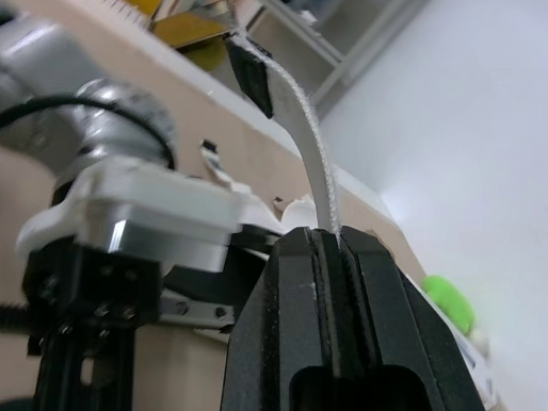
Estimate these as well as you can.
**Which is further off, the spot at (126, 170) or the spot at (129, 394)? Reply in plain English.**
Of the spot at (126, 170) and the spot at (129, 394), the one with the larger depth is the spot at (129, 394).

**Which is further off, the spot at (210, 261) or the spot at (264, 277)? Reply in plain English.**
Of the spot at (210, 261) and the spot at (264, 277), the one with the larger depth is the spot at (210, 261).

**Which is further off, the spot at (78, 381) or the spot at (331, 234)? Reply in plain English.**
Of the spot at (78, 381) and the spot at (331, 234), the one with the larger depth is the spot at (78, 381).

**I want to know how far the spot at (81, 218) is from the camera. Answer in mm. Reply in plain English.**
The spot at (81, 218) sits 146 millimeters from the camera.

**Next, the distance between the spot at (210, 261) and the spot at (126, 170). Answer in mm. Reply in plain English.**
The Euclidean distance from the spot at (210, 261) to the spot at (126, 170) measures 47 millimeters.

